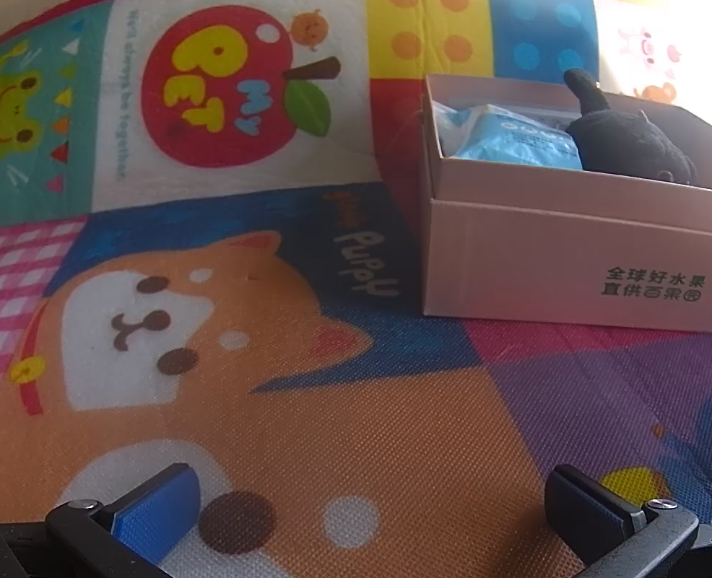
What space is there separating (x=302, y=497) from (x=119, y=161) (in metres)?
0.293

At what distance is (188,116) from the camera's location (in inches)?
14.29

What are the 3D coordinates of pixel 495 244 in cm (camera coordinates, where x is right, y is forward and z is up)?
(5.4, 20.3, 1.8)

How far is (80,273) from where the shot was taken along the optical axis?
0.882 feet

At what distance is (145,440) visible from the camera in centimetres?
17.0

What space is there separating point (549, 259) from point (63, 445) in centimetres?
19.6

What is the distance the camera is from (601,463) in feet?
0.511

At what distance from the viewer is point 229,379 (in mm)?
196

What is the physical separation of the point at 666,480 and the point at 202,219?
0.919 ft

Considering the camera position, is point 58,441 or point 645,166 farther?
point 645,166

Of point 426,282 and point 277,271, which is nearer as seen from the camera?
point 426,282

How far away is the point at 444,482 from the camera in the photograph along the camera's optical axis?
6.07 inches

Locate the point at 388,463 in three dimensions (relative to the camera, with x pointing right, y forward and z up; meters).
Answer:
(0.010, 0.161, -0.054)

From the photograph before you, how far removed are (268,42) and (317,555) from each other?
1.158ft

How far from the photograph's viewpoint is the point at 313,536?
13.9cm

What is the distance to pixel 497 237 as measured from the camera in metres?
0.202

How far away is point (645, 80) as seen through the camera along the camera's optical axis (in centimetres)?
41.4

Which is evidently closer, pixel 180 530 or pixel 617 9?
pixel 180 530

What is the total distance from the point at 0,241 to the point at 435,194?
29.7 centimetres

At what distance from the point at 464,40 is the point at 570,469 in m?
0.358

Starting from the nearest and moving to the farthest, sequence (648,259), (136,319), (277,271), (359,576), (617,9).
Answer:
1. (359,576)
2. (648,259)
3. (136,319)
4. (277,271)
5. (617,9)

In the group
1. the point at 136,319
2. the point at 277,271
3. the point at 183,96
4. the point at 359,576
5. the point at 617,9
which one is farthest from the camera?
the point at 617,9

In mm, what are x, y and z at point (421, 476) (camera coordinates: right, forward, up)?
(20, 157, -57)
